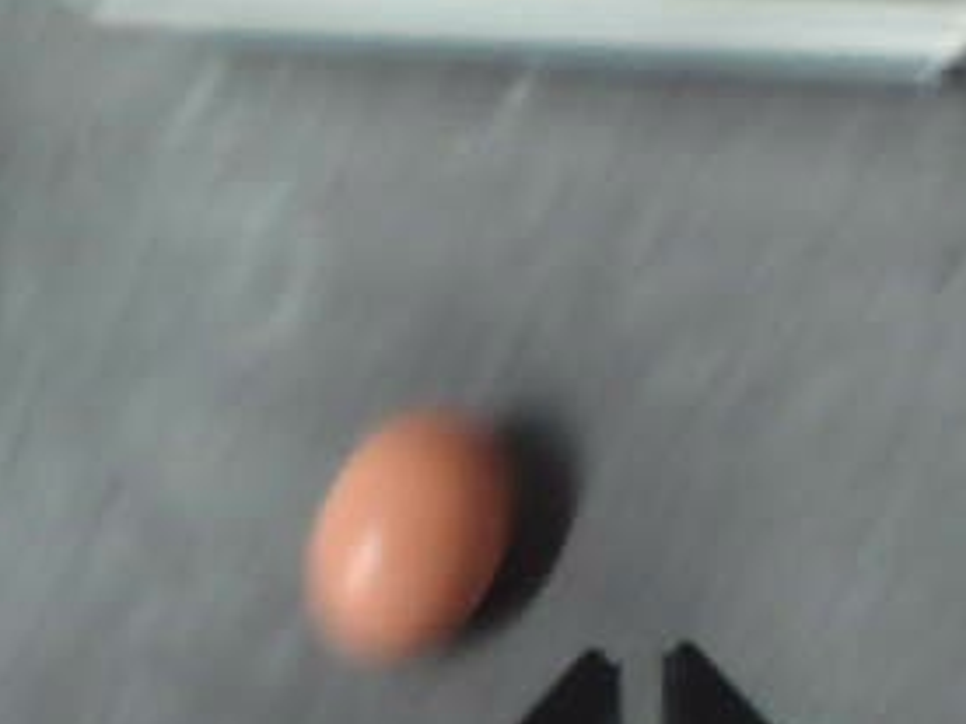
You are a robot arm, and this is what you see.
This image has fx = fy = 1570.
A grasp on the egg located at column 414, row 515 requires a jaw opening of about 4.3 centimeters.
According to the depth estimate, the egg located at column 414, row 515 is 35.3 centimeters from the camera.
